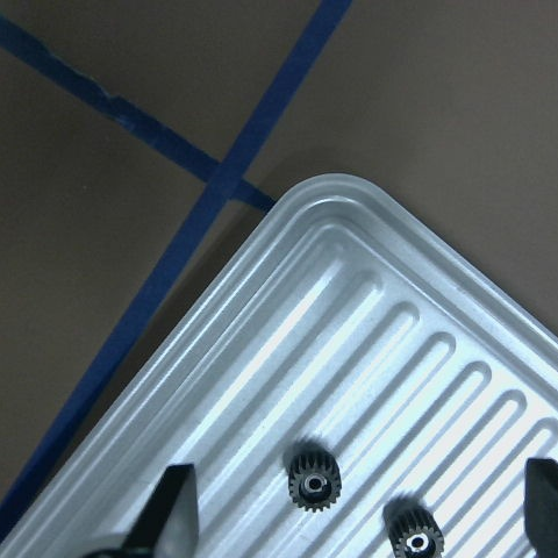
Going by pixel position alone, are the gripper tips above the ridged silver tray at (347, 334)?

No

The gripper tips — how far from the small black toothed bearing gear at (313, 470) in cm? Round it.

Roughly 6 cm

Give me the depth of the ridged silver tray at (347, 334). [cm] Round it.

Roughly 22 cm

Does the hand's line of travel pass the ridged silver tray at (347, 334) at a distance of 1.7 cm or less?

No

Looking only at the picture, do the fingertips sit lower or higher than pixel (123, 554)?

Higher

